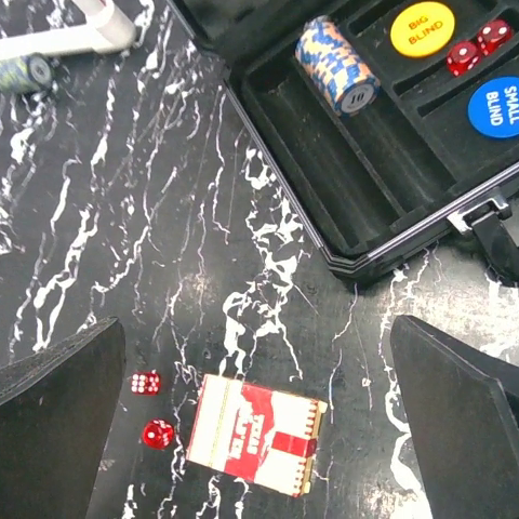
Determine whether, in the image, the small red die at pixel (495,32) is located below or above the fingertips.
Above.

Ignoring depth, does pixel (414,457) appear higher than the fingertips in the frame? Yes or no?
No.

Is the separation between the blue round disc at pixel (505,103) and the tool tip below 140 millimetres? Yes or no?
No.

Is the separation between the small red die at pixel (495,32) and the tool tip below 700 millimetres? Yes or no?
Yes.

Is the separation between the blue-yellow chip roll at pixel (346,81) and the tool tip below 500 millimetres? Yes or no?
Yes.

